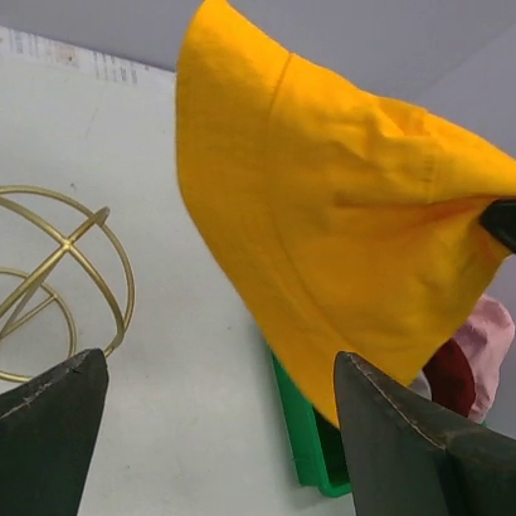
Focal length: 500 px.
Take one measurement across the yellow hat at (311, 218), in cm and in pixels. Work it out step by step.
Physical span ≈ 19.6 cm
Edges: (176, 132), (465, 318)
Apparent span = √((465 − 176)² + (318 − 132)²) = 344 px
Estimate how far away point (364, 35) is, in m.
0.761
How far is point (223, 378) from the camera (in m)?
0.619
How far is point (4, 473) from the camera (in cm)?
8.7
